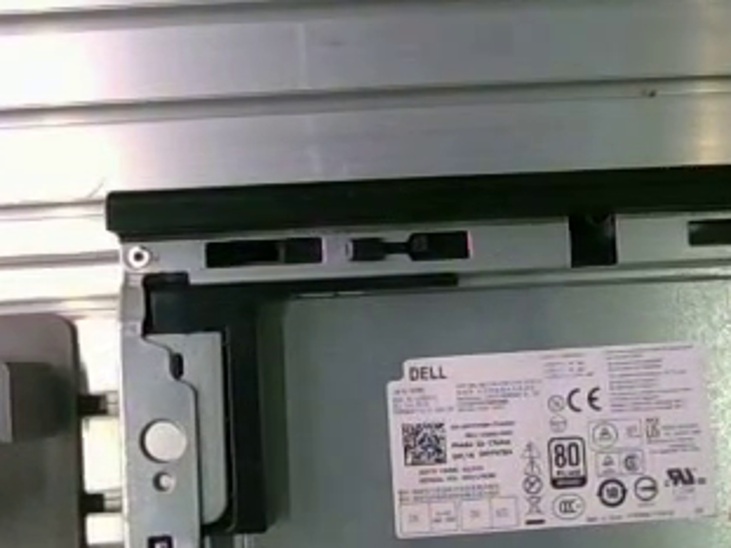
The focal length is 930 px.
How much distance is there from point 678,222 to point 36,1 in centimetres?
29.4

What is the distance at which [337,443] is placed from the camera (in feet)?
0.718

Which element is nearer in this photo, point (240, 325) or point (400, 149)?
point (240, 325)

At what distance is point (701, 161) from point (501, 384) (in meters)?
0.210

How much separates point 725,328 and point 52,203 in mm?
275

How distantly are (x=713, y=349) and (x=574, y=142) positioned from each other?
181 millimetres

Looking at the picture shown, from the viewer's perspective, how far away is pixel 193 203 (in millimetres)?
215

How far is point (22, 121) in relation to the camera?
391mm

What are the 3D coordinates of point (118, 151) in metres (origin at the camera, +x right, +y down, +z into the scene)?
(-0.101, -0.050, 0.389)

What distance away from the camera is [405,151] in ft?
1.269

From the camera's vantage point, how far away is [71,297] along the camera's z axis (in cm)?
38.4

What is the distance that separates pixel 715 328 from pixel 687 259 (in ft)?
0.064

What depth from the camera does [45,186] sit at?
0.388 m

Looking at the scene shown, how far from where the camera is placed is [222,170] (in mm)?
387

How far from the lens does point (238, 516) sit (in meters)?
0.206

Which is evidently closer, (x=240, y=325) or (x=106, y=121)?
(x=240, y=325)

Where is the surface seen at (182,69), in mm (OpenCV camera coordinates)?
(-75, -84, 392)

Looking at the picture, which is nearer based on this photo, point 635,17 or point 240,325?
point 240,325

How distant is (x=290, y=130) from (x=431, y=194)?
0.185 meters

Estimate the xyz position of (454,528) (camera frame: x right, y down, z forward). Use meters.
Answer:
(0.021, 0.060, 0.217)

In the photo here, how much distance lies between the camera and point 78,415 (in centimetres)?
37.8
